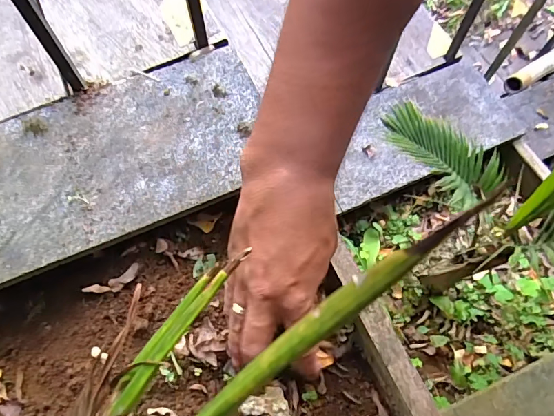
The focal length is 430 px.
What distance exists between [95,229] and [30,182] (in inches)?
3.01

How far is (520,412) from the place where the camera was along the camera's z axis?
48.0 centimetres

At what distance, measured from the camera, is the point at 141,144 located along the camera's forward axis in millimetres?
384

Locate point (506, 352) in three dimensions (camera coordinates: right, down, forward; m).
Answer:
(0.310, 0.196, 0.590)

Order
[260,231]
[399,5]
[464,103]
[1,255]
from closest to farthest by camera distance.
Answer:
[399,5]
[260,231]
[1,255]
[464,103]

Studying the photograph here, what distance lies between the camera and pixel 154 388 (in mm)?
362

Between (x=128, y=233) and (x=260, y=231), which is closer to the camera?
(x=260, y=231)

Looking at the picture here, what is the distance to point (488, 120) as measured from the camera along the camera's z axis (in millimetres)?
634

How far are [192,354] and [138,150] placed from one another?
187mm

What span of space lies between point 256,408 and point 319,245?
0.154 meters

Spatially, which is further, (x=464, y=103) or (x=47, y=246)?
(x=464, y=103)

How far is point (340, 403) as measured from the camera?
0.370m

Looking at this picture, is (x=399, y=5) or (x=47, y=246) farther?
(x=47, y=246)

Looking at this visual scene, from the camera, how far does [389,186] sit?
59.0 centimetres

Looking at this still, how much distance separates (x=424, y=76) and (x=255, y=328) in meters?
0.514

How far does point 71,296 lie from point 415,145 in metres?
0.350

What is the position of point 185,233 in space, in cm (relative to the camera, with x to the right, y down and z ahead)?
(-8.8, 2.5, 40.4)

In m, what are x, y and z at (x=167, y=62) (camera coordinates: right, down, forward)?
(-0.111, -0.147, 0.425)

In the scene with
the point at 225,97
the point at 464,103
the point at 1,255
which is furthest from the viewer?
the point at 464,103

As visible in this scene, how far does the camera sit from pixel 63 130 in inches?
15.15

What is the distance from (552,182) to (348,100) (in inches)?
9.77

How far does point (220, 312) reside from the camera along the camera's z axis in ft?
1.231

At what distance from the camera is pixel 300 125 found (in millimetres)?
271
